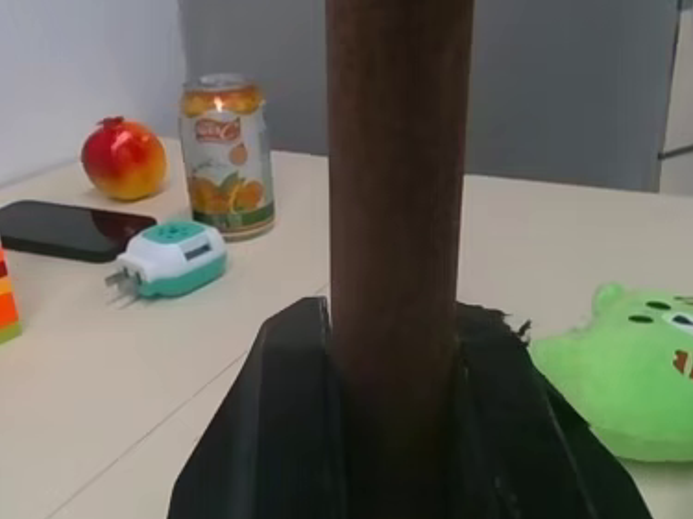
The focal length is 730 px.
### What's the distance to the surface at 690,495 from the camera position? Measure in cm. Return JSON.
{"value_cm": 28.1}

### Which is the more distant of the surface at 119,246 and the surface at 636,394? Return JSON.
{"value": "surface at 119,246"}

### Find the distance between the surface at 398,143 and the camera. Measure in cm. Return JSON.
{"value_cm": 6.6}

